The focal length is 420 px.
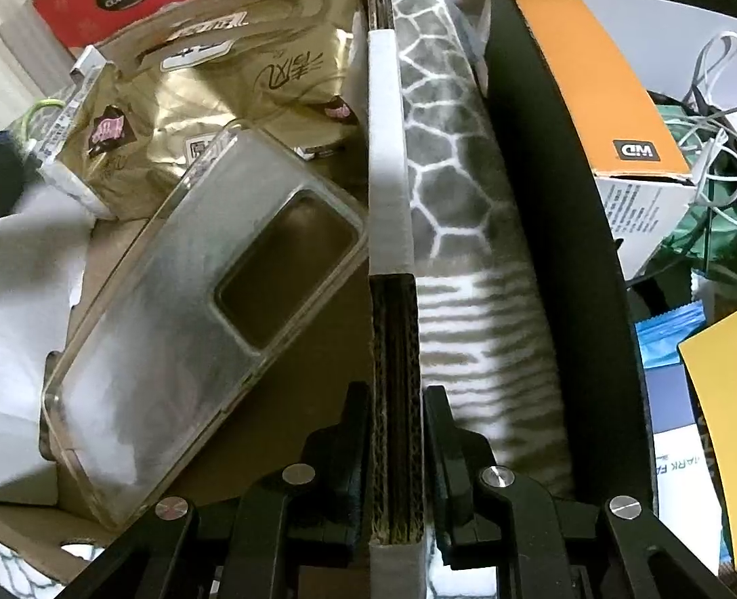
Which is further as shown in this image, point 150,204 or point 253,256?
point 150,204

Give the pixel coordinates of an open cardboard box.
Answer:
(295, 440)

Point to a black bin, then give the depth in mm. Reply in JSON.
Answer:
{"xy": [546, 190], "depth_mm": 133}

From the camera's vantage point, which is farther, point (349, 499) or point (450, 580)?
point (450, 580)

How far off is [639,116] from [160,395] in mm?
194

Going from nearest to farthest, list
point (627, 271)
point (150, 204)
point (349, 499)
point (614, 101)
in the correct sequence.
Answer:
point (349, 499), point (614, 101), point (627, 271), point (150, 204)

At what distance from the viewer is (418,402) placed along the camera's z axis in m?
0.09

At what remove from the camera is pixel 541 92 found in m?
0.12

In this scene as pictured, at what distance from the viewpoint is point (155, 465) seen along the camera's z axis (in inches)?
5.23

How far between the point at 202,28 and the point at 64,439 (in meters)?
0.19

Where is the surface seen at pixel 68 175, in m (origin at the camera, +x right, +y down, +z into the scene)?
(-0.141, -0.056, 0.151)

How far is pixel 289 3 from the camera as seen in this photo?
14.3 cm

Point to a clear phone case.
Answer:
(200, 325)

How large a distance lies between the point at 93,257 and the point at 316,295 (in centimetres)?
13.9

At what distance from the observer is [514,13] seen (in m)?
0.13

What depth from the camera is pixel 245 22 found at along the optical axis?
13.8 cm

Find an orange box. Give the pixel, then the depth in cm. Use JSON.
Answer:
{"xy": [600, 68], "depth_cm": 12.0}

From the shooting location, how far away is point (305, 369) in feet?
0.47

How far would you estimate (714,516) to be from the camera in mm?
107

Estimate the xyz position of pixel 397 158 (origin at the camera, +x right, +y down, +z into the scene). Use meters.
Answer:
(0.007, -0.034, 0.096)

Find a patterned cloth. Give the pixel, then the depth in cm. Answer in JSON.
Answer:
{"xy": [458, 162], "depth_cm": 16.7}

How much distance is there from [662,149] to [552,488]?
0.375ft
